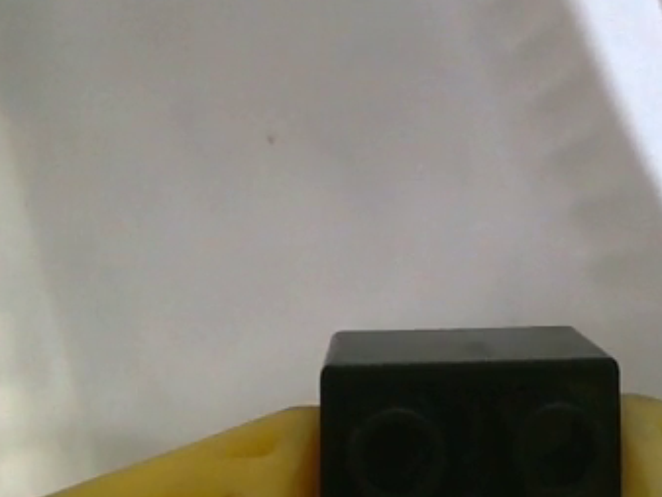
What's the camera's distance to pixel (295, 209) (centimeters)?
Pixel (295, 209) sits about 19.7 centimeters away.
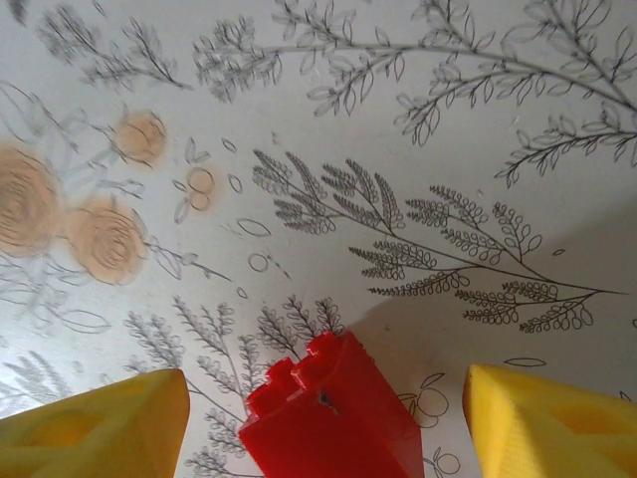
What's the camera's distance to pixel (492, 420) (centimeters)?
Pixel (492, 420) sits about 8.0 centimeters away.
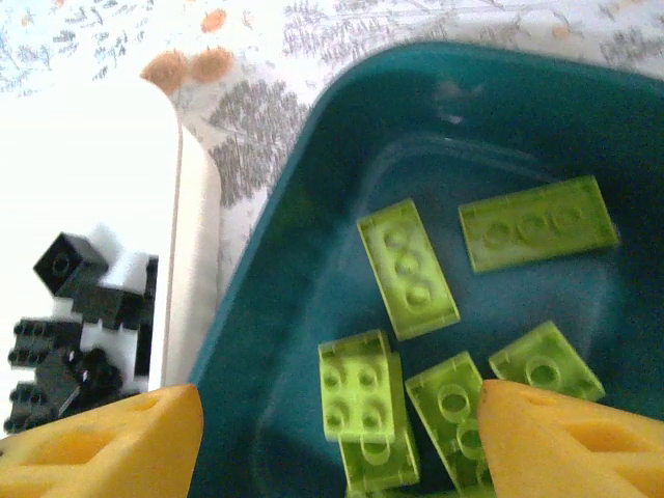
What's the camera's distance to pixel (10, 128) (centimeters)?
Pixel (10, 128) sits about 24.5 centimeters away.
